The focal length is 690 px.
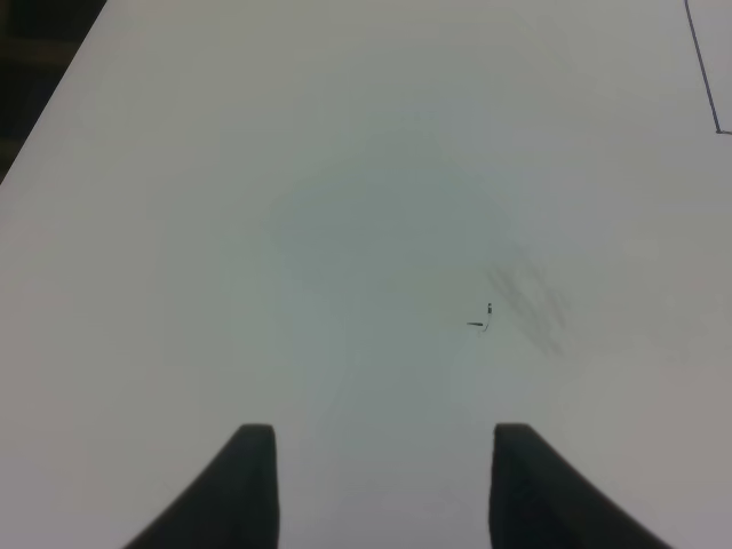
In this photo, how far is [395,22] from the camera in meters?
0.543

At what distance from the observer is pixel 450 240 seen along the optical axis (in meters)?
0.434

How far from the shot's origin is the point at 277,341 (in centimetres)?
39.6

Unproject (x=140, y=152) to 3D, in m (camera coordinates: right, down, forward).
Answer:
(-0.155, -0.084, 0.466)

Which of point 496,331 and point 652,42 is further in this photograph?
point 652,42

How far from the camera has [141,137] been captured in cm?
47.3

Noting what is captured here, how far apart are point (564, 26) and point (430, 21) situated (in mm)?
104

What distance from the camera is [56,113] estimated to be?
483mm

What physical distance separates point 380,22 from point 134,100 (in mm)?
195

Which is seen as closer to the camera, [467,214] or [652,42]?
[467,214]

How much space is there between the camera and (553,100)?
50.1 cm

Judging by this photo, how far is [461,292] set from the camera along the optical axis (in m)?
0.415

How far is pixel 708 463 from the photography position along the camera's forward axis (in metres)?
0.367

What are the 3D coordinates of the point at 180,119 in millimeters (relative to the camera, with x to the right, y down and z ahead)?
(-133, -110, 483)

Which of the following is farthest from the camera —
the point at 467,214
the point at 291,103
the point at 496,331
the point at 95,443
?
the point at 291,103

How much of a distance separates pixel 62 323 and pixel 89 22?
0.262 metres

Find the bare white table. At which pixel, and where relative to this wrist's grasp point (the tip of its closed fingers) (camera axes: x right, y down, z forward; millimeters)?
[344, 172], offset (-22, -101, 338)

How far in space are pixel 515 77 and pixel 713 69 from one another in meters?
0.152
